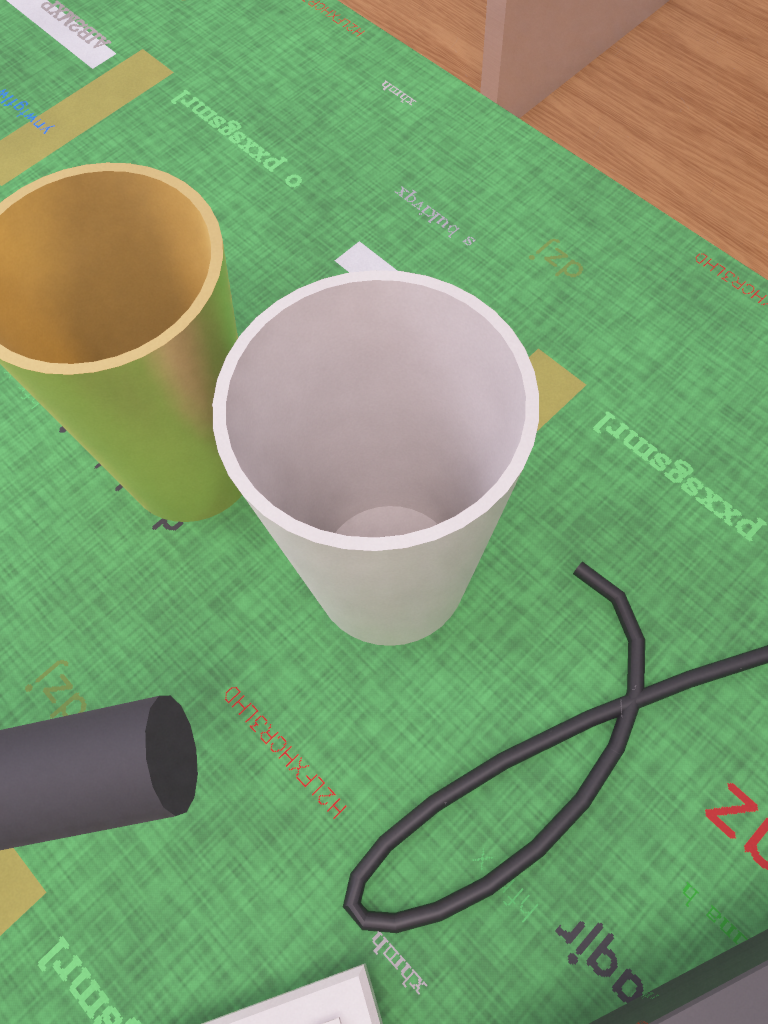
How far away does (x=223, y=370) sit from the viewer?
0.20 meters

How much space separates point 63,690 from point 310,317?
0.500 ft

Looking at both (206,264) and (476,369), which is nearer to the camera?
(476,369)

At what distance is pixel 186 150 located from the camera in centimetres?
38.2

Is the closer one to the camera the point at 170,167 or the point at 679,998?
the point at 679,998

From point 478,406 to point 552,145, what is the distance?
201 millimetres

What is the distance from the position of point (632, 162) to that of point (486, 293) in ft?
4.46

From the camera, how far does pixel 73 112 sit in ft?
1.29

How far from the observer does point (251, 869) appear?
258 millimetres

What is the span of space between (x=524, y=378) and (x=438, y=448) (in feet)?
0.22

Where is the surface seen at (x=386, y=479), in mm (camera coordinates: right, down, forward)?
(1, -11, 287)

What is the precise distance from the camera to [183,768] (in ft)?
0.53

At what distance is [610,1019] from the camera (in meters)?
0.23

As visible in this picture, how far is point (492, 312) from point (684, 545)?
0.13 m

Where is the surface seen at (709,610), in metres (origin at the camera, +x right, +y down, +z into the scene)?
(0.107, 0.032, 0.286)

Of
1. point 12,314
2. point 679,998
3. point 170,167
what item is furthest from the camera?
point 170,167

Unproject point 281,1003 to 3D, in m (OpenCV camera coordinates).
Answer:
(-0.027, 0.131, 0.231)

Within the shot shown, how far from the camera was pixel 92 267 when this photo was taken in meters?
0.26

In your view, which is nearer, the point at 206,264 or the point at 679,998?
the point at 679,998

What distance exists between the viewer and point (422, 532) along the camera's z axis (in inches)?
7.17

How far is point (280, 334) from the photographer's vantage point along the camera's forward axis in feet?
0.70

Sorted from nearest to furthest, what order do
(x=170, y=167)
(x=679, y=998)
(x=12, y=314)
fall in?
(x=679, y=998) → (x=12, y=314) → (x=170, y=167)

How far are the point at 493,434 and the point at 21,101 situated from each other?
1.017 ft
